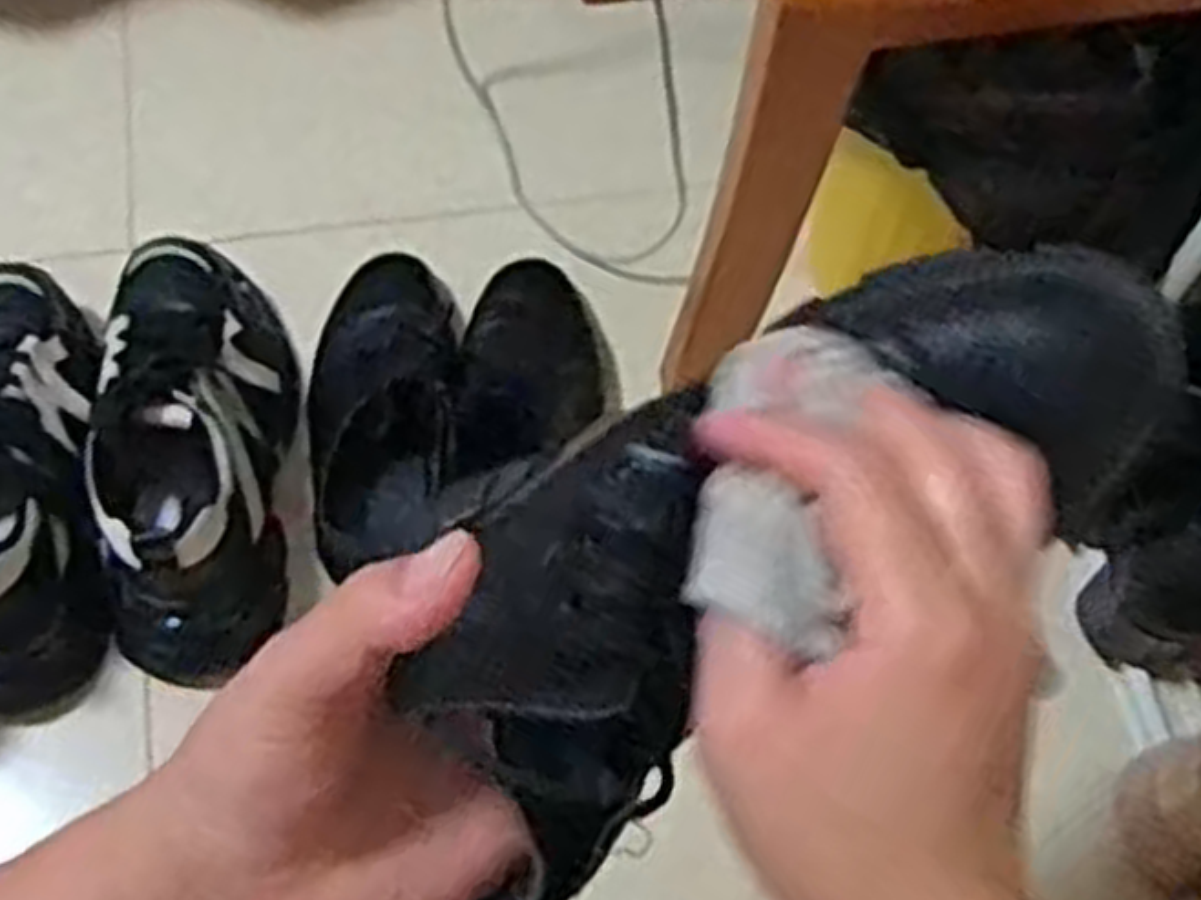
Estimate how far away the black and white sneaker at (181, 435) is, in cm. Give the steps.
Edge pixels: (203, 242), (172, 686)
Real size parallel to the image plane: about 26.2 cm
Apparent size = sqrt((203 - 172)^2 + (686 - 242)^2) = 445 px
Focal length: about 1450 px
Depth = focal length * real size / apparent size = 1450 * 26.2 / 445 = 85.4 cm
